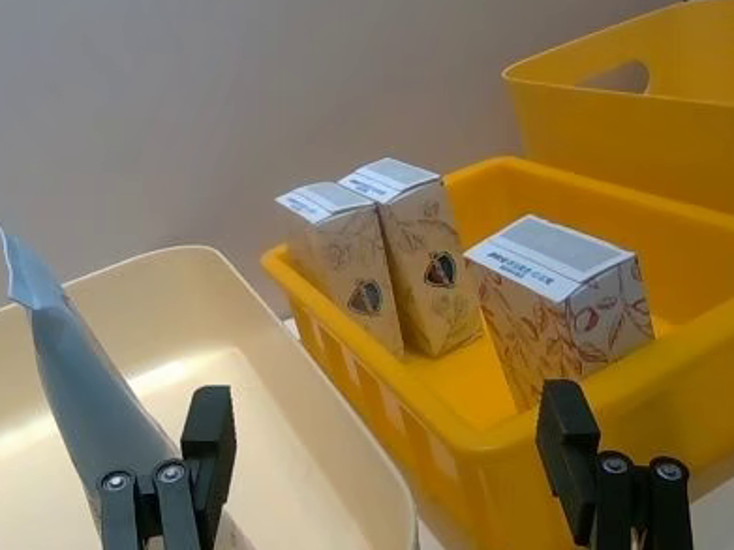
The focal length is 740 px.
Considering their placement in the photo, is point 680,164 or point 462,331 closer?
point 680,164

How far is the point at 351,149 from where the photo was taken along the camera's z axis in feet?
1.658

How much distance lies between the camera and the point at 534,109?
0.469m

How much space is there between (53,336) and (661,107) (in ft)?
1.013

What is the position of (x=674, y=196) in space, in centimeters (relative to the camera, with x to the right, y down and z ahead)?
(16.3, -4.2, 38.9)

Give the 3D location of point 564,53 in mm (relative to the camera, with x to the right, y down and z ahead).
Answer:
(141, -158, 525)

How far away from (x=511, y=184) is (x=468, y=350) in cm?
12.3

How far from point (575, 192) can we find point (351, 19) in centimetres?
18.4

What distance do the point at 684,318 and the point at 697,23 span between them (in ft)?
0.946

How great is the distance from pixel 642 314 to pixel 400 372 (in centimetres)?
9.3

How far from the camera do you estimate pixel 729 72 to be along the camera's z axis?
556mm

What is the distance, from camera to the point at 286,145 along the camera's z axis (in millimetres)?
486

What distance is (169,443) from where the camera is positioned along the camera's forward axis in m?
0.215

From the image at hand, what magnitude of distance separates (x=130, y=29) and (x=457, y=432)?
315 mm

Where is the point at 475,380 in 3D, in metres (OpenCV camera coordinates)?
(0.058, 0.056, 0.392)

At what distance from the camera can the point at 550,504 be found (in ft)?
0.864

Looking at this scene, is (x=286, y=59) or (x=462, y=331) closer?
(x=462, y=331)

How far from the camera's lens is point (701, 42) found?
0.558 meters

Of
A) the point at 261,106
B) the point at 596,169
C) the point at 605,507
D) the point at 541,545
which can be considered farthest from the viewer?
the point at 261,106

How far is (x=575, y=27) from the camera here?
54.5 cm

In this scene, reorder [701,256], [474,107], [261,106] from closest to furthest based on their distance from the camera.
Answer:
[701,256], [261,106], [474,107]

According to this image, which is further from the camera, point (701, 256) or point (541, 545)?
point (701, 256)

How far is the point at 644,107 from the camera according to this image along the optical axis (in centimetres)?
37.8
